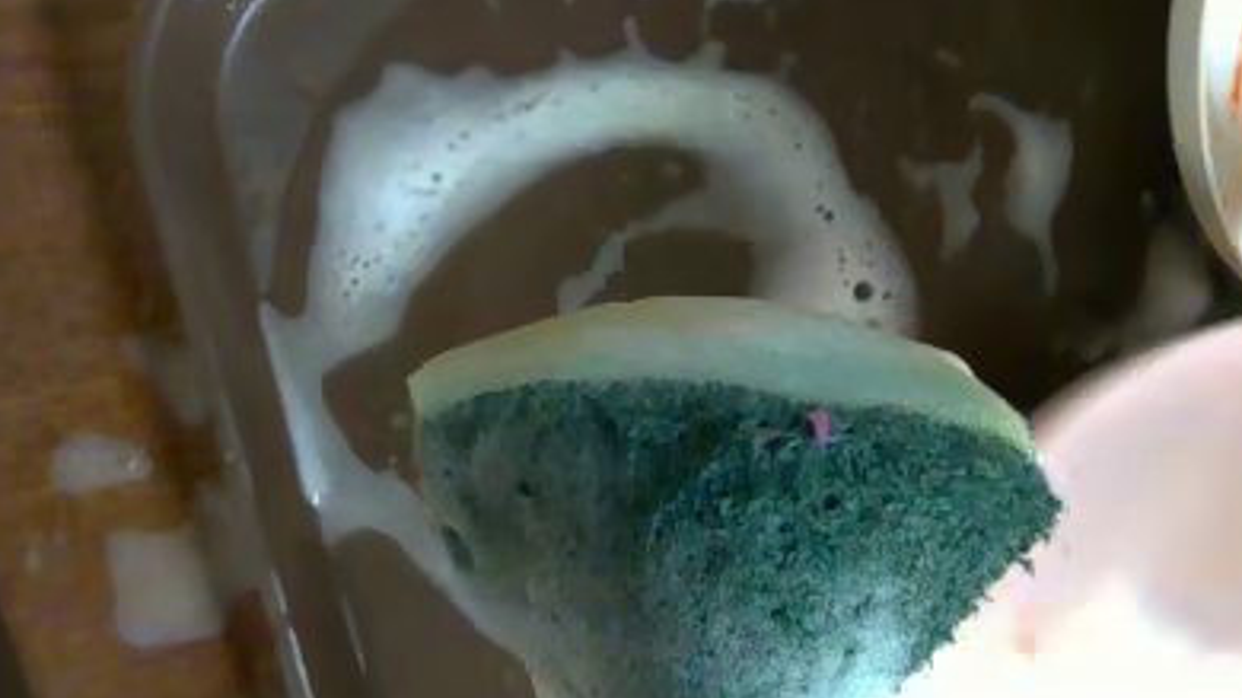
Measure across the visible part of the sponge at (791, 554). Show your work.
Real size ≈ 4.7 cm
Endpoints: (552, 694), (1022, 420)
Size in pixels = √((1022 - 552)² + (694 - 420)²) = 544 px
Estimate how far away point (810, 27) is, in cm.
23.9
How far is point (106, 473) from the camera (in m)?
0.20
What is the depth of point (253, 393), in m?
0.21
